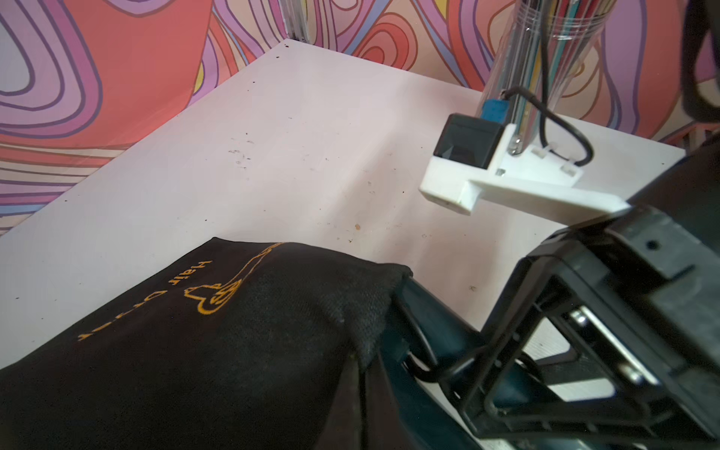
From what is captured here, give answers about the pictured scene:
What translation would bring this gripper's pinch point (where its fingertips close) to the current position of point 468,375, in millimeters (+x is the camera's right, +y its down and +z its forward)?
(51, 19, 26)

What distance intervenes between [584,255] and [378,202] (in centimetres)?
22.8

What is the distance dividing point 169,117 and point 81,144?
0.12m

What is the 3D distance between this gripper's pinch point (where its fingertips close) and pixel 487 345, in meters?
0.07

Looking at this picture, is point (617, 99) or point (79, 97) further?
point (617, 99)

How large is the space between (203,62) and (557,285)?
0.60 m

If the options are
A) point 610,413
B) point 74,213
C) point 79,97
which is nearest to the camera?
point 610,413

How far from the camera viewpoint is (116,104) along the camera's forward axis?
385 millimetres

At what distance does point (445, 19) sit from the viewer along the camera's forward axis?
430 mm

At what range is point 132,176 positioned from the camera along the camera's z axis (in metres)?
0.35

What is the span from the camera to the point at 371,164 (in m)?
0.35

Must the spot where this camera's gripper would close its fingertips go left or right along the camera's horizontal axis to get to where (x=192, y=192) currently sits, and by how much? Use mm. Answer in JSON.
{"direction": "left", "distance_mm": 224}

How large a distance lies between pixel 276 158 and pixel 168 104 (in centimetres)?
25.7

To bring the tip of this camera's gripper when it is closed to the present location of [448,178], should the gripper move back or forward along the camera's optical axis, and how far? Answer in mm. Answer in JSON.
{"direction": "forward", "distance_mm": 45}

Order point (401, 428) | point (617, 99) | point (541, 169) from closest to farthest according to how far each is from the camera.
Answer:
point (401, 428), point (541, 169), point (617, 99)

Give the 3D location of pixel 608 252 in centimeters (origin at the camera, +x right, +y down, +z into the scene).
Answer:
(9.1, 1.1, 9.3)

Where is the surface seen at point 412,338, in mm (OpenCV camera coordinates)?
(27, 57, 130)

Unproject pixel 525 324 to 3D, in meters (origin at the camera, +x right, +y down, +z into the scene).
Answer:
(0.070, 0.041, 0.107)

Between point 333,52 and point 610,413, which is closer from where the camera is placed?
point 610,413

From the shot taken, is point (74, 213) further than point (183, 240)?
Yes

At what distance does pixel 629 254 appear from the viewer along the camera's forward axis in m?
0.08

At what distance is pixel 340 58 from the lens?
50.6 cm

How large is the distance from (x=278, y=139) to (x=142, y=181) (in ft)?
0.63

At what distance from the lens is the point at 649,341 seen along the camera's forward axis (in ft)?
0.28

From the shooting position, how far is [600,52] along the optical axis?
35.2cm

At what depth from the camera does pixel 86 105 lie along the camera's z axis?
359 mm

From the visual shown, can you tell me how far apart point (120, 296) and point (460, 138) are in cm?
33.9
